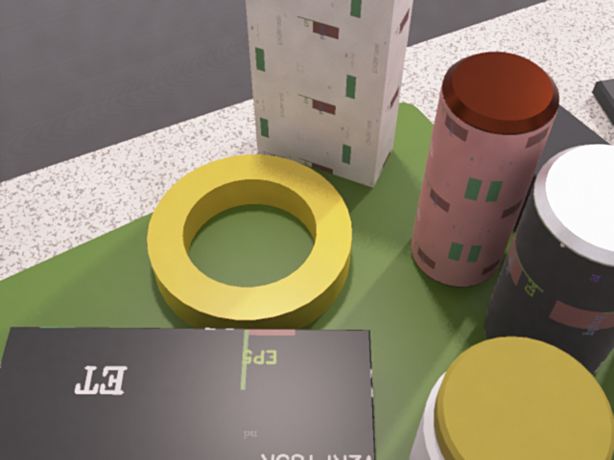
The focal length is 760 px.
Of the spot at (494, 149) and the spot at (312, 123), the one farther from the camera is the spot at (312, 123).
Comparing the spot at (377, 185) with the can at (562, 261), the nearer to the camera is the can at (562, 261).
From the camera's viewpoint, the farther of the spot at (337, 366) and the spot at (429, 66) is the spot at (429, 66).
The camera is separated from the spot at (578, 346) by 357 millimetres.
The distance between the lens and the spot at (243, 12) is 867 millimetres.
